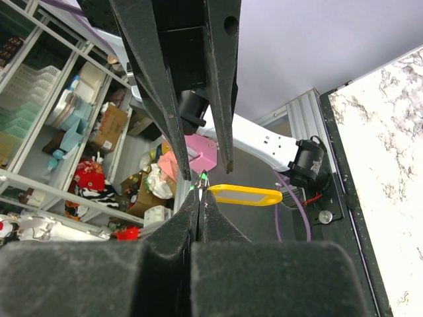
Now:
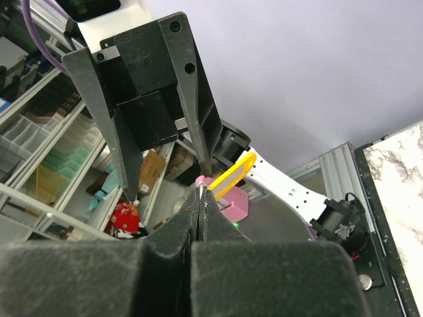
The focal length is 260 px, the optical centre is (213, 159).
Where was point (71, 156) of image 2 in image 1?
[19, 113]
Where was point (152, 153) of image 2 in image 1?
[112, 107]
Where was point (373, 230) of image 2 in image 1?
[334, 170]
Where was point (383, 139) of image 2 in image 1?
[346, 84]
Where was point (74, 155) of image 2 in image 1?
[22, 112]
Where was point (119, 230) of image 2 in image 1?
[85, 189]
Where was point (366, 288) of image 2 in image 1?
[327, 222]
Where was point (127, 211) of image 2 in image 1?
[90, 169]
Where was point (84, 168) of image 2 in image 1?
[36, 126]
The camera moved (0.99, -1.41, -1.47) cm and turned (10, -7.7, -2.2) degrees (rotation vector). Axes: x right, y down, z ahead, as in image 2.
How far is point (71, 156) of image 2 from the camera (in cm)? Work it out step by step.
In image 1: (19, 113)
Lens distortion: small
With the camera's turn undone = (19, 113) rotated by (-10, 7.7, 2.2) degrees = (72, 155)
Disparity in x = 72 − 71 = 1 px, too small to triangulate
Depth ≈ 205.2 cm
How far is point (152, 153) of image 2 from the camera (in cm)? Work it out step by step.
In image 1: (112, 107)
Lens distortion: small
With the camera's turn undone = (112, 107) rotated by (-10, 7.7, 2.2) degrees = (153, 151)
Disparity in y = 151 − 153 = -2 px, too small to triangulate
Depth ≈ 253.8 cm
